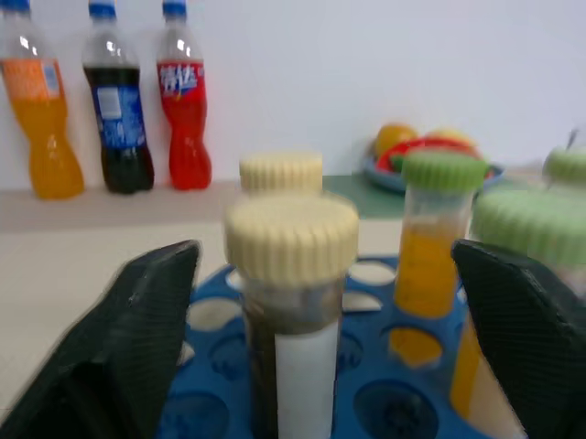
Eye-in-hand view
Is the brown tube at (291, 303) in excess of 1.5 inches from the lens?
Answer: Yes
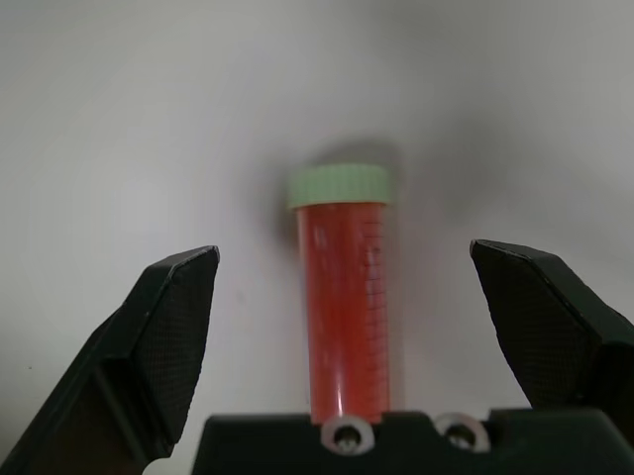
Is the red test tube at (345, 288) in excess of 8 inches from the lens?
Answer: No
